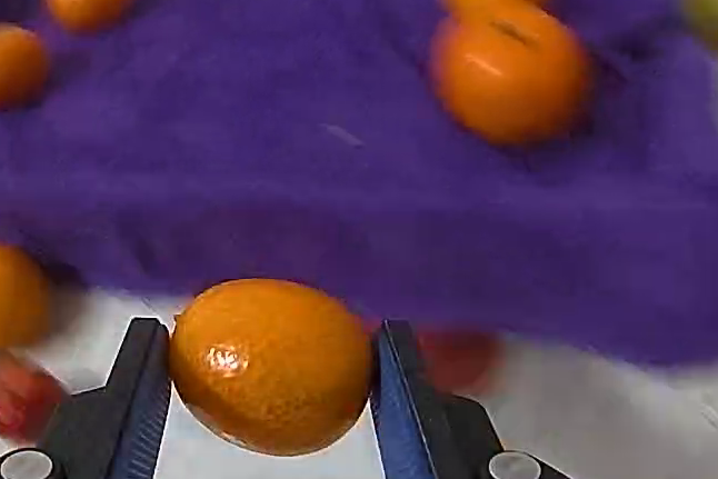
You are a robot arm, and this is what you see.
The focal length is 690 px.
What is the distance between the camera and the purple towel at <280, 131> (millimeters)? 229
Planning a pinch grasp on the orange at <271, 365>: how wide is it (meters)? 0.034
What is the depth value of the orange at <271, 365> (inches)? 4.0
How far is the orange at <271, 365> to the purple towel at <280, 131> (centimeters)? 13.4
